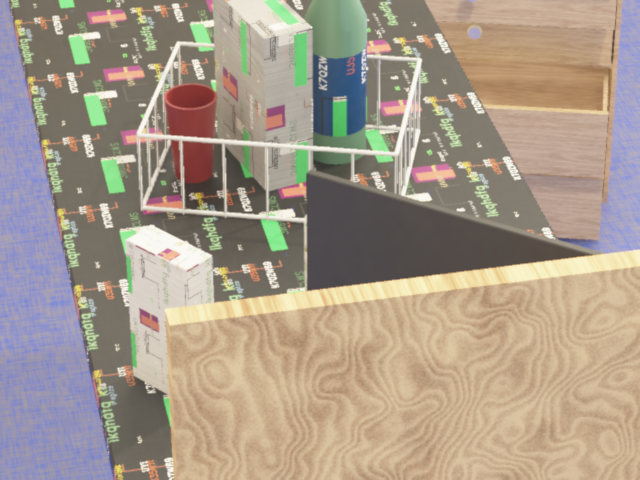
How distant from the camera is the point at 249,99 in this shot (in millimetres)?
2772

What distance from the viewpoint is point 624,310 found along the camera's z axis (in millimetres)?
1636

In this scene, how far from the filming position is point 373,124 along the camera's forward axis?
293.5cm

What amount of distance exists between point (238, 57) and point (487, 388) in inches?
46.86

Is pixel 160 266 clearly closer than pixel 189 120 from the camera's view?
Yes

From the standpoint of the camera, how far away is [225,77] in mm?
2828

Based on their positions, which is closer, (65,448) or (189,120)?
(189,120)

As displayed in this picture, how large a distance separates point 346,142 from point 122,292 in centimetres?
38.7

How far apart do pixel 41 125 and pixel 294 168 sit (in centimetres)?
36.0

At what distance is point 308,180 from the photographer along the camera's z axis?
1.995 meters

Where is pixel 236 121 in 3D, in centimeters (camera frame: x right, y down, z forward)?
(-10.4, -14.7, 283.1)

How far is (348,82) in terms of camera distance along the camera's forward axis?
2.792m

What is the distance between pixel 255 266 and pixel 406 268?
2.255 feet

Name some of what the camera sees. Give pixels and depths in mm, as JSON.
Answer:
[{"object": "cup", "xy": [194, 122], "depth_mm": 2760}]

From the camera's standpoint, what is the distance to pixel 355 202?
6.498 ft

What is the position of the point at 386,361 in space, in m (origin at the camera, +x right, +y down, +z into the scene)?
(0.047, 0.086, 1.615)

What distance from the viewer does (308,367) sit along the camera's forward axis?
1604 mm

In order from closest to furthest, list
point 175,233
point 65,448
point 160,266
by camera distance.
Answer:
1. point 160,266
2. point 175,233
3. point 65,448
